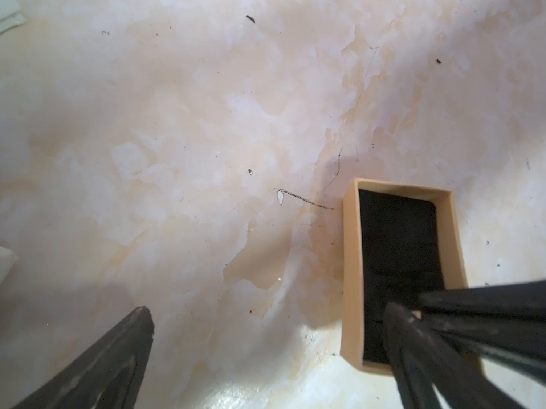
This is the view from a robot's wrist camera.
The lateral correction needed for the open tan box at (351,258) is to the right.
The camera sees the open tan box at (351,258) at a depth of 12 cm.
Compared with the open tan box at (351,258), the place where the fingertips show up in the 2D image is lower.
